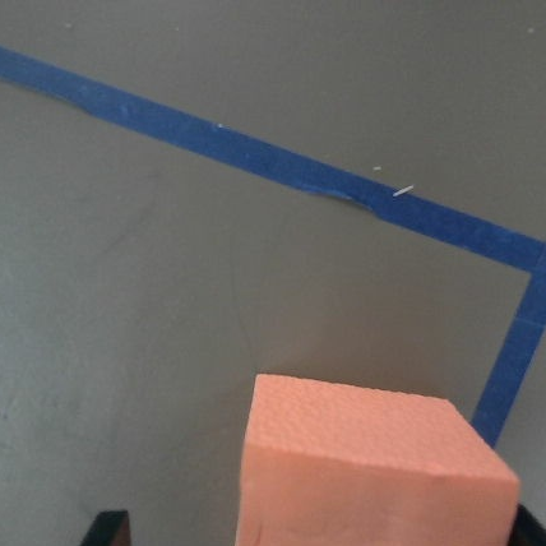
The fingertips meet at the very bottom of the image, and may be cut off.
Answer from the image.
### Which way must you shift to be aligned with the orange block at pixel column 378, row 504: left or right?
Right.

